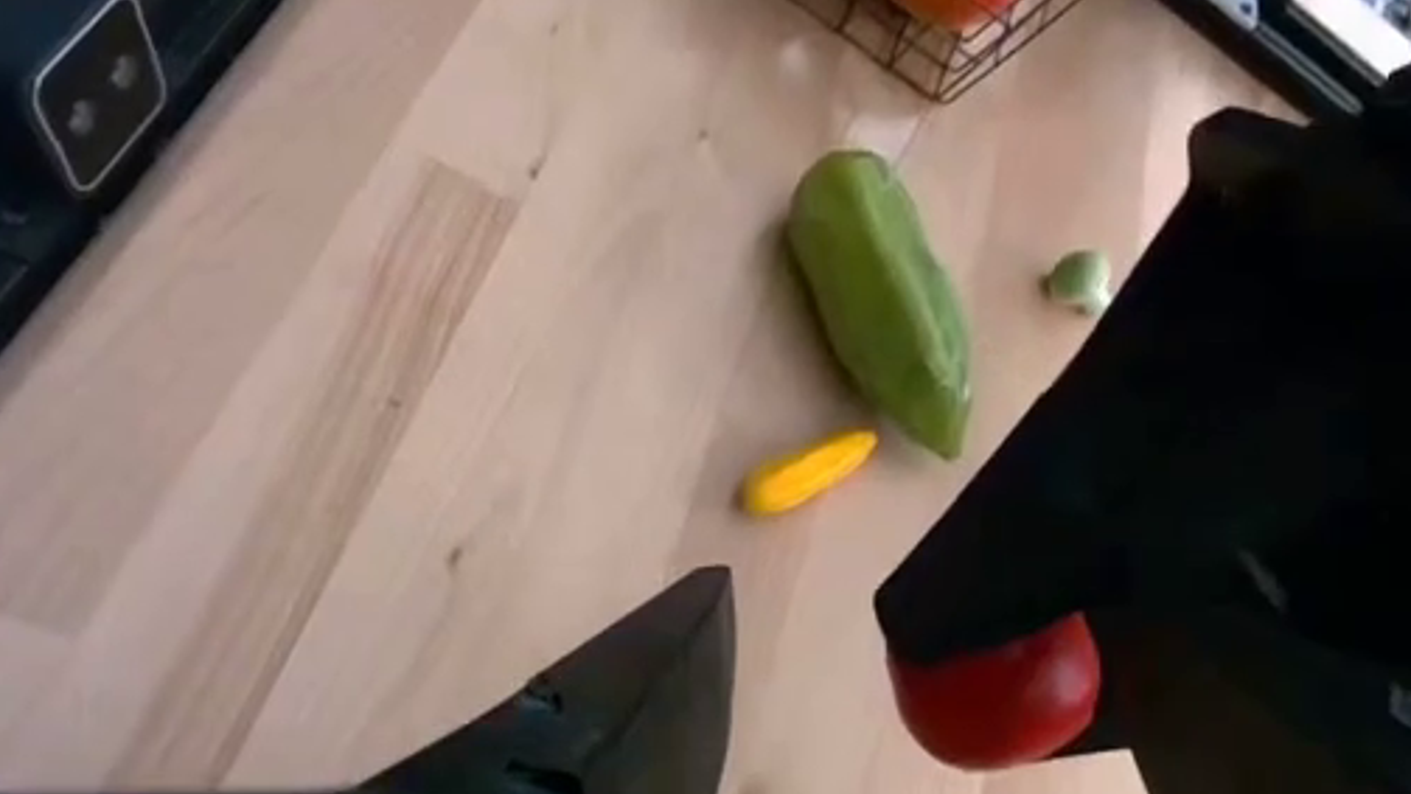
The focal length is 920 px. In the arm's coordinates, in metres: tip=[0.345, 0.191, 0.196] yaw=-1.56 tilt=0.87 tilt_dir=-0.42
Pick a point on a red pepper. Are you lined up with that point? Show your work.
Red pepper: at (1000, 705)
Where the gripper would land if lowered straight down: (876, 638)
Offset right in the image ≈ 0.015 m
Offset up in the image ≈ -0.008 m
Image right, in the arm's axes = (cos(yaw), sin(yaw)) = (cos(-1.56), sin(-1.56)) = (0.011, -1.000)
Image up, in the arm's axes = (-sin(yaw), cos(yaw)) = (1.000, 0.011)
Move = offset right * image right + offset up * image up = 0.015 * (0.011, -1.000) + (-0.008) * (1.000, 0.011) = (-0.008, -0.015) m
New position = tip + move = (0.345, 0.191) + (-0.008, -0.015) = (0.337, 0.176) m
Distance to move = sqrt((-0.008)^2 + (-0.015)^2) = 0.017 m
Lined up (within 0.02 m)? 0.017 < 0.02, so yes
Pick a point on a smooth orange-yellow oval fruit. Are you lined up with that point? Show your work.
Smooth orange-yellow oval fruit: at (792, 478)
Where the gripper would land if lowered straight down: (876, 638)
Offset right in the image ≈ 0.068 m, ignoring height (the point only appears left of the landing spot because of the viewpoint)
Offset up in the image ≈ 0.102 m
Image right, in the arm's axes = (cos(yaw), sin(yaw)) = (cos(-1.56), sin(-1.56)) = (0.011, -1.000)
Image up, in the arm's axes = (-sin(yaw), cos(yaw)) = (1.000, 0.011)
Move = offset right * image right + offset up * image up = 0.068 * (0.011, -1.000) + 0.102 * (1.000, 0.011) = (0.103, -0.067) m
New position = tip + move = (0.345, 0.191) + (0.103, -0.067) = (0.448, 0.124) m
Distance to move = sqrt(0.103^2 + (-0.067)^2) = 0.123 m
Lined up (within 0.02 m)? 0.123 >= 0.02, so no
